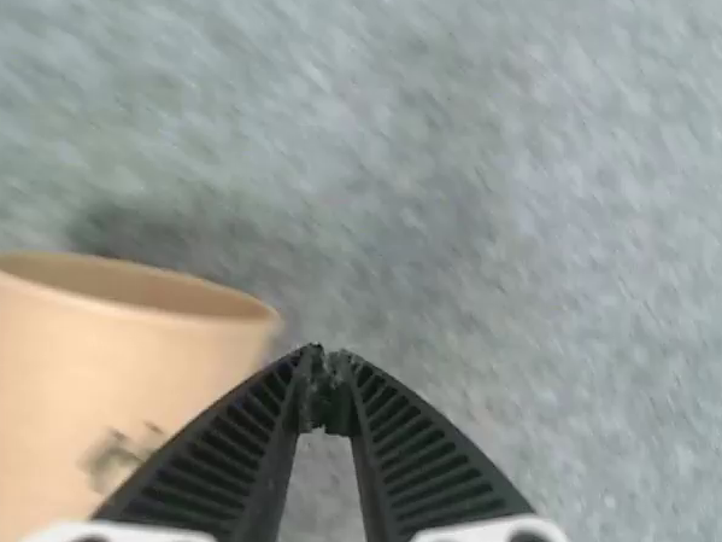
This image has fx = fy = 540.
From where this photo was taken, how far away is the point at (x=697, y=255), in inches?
approx. 10.8in
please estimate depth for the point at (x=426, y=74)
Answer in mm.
approx. 220mm
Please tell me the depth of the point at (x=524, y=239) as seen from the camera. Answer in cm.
approx. 23.7cm
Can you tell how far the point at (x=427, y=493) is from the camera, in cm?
approx. 8.7cm
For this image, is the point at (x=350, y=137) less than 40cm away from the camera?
yes
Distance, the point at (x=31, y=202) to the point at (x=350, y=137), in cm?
approx. 10.9cm
